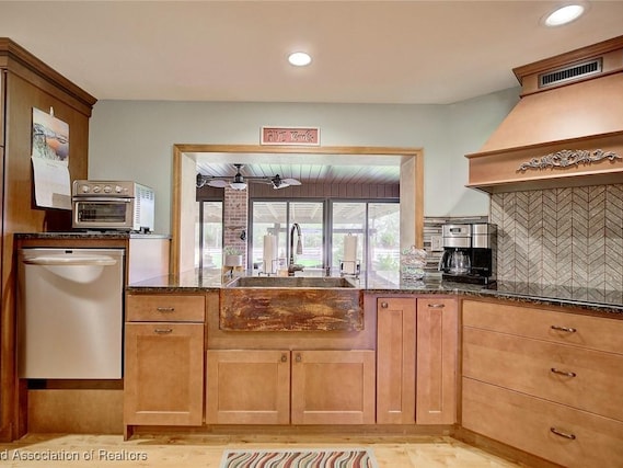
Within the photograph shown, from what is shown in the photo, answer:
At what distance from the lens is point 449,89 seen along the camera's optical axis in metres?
2.47

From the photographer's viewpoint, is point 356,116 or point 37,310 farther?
point 356,116

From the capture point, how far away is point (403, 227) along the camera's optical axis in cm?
292

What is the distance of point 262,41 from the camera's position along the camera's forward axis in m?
1.86

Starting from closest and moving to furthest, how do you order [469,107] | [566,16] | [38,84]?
[566,16] < [38,84] < [469,107]

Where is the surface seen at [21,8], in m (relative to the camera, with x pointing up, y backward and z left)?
(1.09, -1.58, 1.40)

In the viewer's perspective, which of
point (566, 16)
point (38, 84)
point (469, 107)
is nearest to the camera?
point (566, 16)

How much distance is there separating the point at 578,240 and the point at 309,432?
2035 millimetres

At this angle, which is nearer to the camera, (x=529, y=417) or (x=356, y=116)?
(x=529, y=417)

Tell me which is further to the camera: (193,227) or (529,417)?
(193,227)

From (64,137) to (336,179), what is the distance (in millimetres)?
4480

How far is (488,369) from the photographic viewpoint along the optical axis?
1899mm

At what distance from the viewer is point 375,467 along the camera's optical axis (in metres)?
1.78

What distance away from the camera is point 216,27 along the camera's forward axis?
5.71 ft

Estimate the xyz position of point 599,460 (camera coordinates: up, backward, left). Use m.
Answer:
(-1.02, -1.59, -1.29)

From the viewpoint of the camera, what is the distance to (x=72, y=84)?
2.29 m

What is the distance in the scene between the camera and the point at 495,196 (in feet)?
8.24

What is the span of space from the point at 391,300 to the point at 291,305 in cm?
58

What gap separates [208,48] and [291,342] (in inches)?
68.8

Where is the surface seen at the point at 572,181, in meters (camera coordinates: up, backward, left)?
(0.31, -2.05, -1.51)

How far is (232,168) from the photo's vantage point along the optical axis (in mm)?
4940

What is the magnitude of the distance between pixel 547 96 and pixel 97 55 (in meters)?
2.66

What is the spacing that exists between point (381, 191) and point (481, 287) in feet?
15.7
